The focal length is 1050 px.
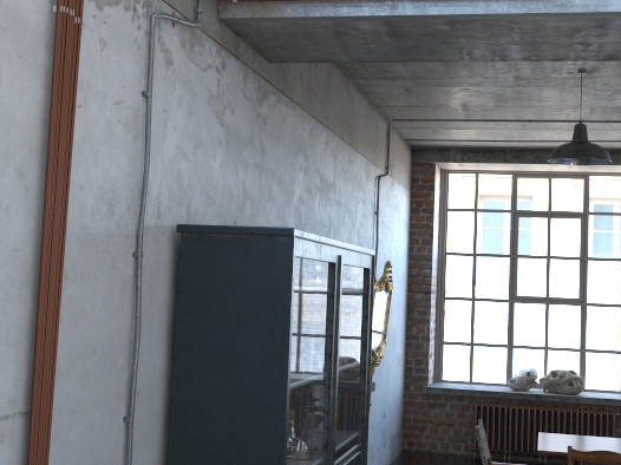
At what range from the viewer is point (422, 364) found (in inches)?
530

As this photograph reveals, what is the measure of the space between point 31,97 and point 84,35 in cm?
49

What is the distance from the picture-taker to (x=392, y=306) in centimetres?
1224

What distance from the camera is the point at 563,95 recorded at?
964 cm

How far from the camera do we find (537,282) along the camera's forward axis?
13982 mm

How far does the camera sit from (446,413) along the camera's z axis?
13.4 metres

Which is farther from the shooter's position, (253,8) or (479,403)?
(479,403)

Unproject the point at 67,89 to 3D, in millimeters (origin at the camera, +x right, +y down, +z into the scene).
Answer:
(-872, -516, 3740)

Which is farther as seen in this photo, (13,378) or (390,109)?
(390,109)

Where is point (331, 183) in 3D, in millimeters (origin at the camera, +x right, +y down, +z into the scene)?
(169, -402, 8559)

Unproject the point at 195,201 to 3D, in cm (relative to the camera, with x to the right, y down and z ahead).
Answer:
(-58, -16, 527)

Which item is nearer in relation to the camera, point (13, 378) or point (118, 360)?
point (13, 378)

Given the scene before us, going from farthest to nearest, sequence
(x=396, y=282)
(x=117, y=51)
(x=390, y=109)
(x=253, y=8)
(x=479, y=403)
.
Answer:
(x=479, y=403) → (x=396, y=282) → (x=390, y=109) → (x=253, y=8) → (x=117, y=51)

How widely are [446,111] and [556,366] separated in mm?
4675

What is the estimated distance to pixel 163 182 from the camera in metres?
4.82

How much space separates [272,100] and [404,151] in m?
6.36

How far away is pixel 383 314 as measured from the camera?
11018 millimetres

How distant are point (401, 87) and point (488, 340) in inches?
215

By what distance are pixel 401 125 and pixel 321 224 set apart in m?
3.89

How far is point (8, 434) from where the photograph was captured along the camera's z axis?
3.50 meters

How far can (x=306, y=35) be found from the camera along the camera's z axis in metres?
5.82

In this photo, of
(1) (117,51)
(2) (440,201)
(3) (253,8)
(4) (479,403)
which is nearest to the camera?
(1) (117,51)

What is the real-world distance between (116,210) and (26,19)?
1027 millimetres
